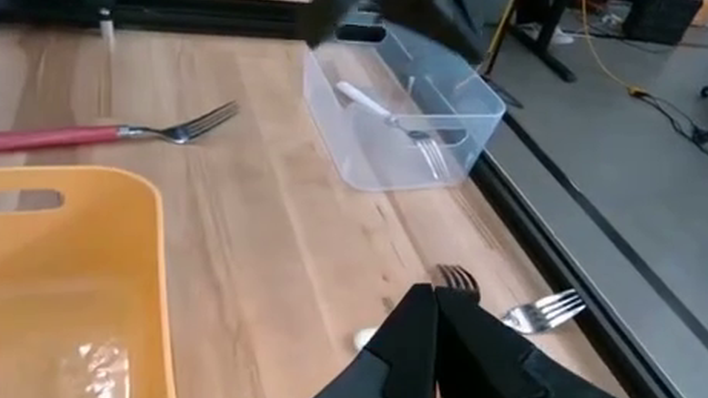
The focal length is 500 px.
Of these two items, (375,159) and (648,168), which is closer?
(375,159)

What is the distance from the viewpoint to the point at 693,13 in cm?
398.6

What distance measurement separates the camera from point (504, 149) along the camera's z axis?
229.9 cm

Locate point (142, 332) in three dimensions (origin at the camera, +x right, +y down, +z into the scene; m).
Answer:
(-0.121, 0.077, 0.291)

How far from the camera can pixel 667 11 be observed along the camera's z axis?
12.924 feet

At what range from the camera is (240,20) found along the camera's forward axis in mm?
620

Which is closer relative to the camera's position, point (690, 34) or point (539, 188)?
point (539, 188)

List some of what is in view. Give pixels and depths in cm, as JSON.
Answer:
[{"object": "orange bin", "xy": [29, 295], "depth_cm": 29.8}]

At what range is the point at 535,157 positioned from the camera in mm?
2301

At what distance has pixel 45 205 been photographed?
0.29 meters

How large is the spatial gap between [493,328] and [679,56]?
4.89m

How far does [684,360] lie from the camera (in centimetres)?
150.2

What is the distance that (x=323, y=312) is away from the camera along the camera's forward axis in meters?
0.33

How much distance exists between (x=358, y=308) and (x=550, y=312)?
5.56 inches

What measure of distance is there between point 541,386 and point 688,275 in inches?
87.04

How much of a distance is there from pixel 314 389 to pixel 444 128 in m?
0.23

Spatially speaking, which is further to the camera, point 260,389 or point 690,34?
point 690,34

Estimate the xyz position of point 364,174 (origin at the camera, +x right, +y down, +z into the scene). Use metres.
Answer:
(0.010, -0.020, 0.426)
